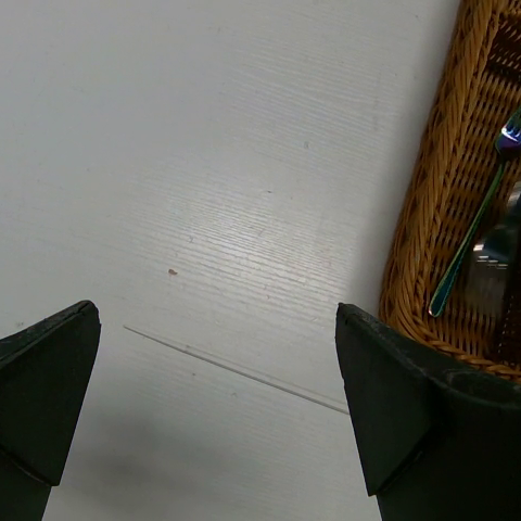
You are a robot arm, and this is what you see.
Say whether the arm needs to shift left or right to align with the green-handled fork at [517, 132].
right
